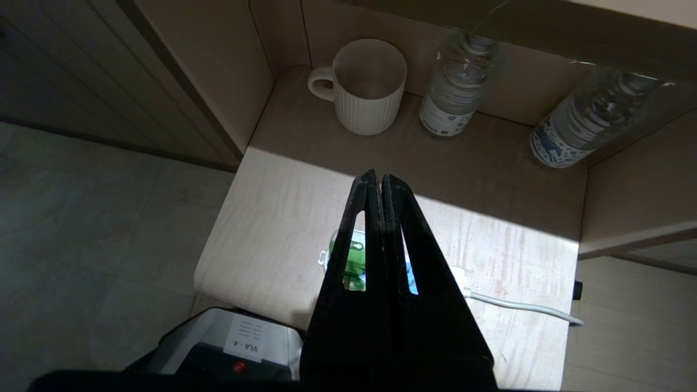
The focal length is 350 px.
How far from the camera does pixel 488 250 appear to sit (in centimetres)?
44.7

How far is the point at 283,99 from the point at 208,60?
17.5 centimetres

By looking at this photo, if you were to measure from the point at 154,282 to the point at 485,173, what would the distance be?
3.670 feet

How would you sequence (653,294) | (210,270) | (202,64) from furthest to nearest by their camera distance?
(653,294) > (210,270) > (202,64)

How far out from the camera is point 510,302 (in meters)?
0.421

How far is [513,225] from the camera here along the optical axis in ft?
1.488

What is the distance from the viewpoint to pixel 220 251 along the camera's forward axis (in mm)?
465

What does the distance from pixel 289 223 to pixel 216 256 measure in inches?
4.13

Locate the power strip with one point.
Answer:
(457, 279)

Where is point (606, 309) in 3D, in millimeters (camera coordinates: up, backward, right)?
(-362, -1112, 828)

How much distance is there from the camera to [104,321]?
113.4cm

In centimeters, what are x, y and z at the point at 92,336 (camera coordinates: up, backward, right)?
(-45.2, -112.5, -82.5)

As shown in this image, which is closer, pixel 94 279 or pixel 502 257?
pixel 502 257

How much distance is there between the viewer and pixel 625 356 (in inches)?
41.99

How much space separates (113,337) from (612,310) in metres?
1.603

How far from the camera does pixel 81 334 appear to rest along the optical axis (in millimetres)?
1130

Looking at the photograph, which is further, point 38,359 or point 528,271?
point 38,359

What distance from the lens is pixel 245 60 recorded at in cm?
44.9
